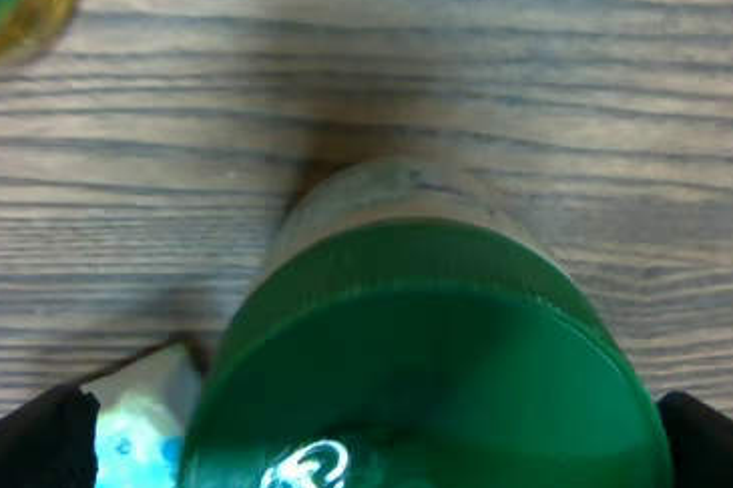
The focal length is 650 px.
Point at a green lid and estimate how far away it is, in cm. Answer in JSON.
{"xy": [426, 414], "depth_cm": 7.5}
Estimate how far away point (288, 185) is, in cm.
16.1
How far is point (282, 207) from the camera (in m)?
0.162
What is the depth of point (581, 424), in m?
0.077
